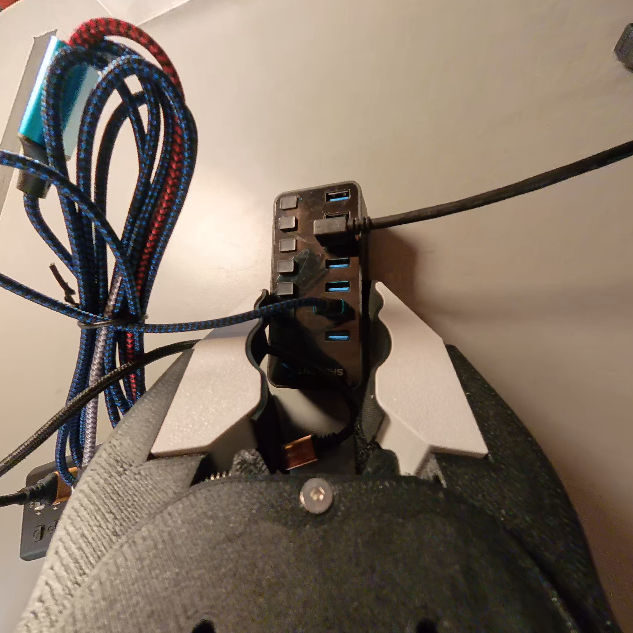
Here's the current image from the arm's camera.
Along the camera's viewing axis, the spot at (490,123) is 6.2 inches out.
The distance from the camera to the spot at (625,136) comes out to 5.3 inches.
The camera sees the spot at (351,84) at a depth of 7.6 inches.
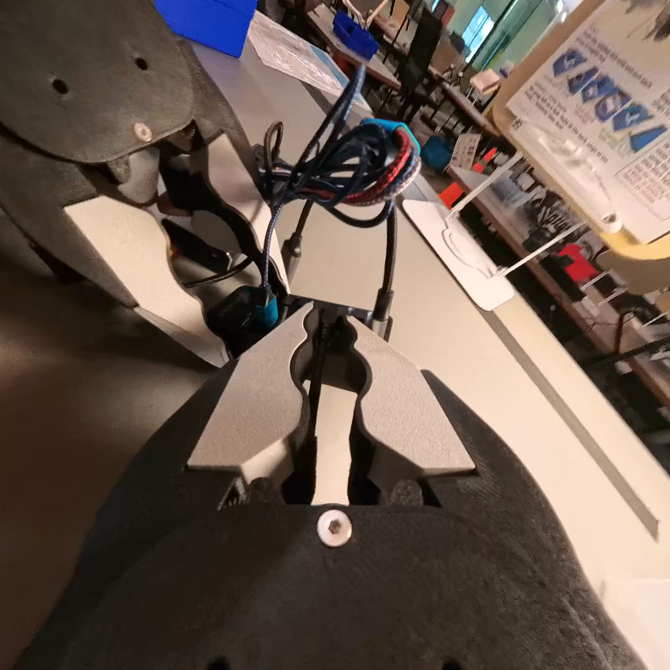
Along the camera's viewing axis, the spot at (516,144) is 16.7 inches out.
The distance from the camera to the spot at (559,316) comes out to 54.9 inches.
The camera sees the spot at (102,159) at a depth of 4.0 inches.
